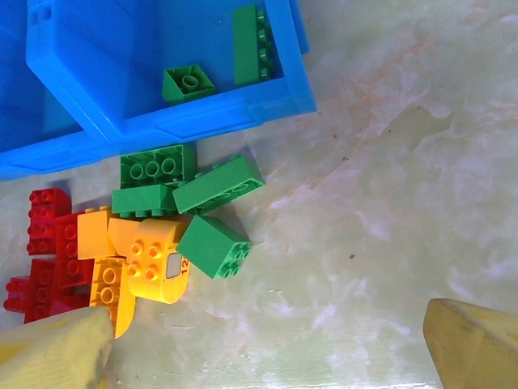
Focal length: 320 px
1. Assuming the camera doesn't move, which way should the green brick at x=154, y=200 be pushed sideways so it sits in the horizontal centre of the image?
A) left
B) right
B) right
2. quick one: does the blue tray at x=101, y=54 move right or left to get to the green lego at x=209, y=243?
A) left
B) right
B) right
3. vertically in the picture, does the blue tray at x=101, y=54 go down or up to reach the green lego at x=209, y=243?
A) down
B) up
A) down
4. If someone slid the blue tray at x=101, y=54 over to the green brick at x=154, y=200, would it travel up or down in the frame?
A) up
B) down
B) down
